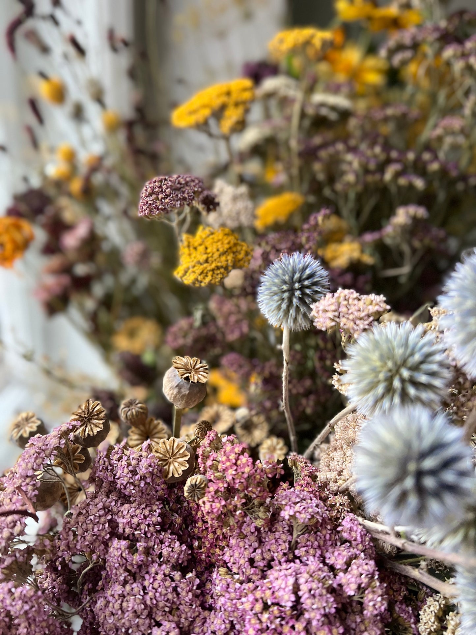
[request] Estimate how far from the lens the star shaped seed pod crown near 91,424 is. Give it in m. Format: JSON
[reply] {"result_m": 0.368}
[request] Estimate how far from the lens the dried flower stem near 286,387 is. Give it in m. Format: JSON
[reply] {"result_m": 0.385}
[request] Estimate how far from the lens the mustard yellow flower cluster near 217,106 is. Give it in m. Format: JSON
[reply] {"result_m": 0.492}
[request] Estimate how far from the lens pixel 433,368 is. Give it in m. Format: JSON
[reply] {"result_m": 0.319}
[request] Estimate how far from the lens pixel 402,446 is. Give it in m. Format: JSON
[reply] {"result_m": 0.296}
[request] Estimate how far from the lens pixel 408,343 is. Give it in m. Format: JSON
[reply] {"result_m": 0.325}
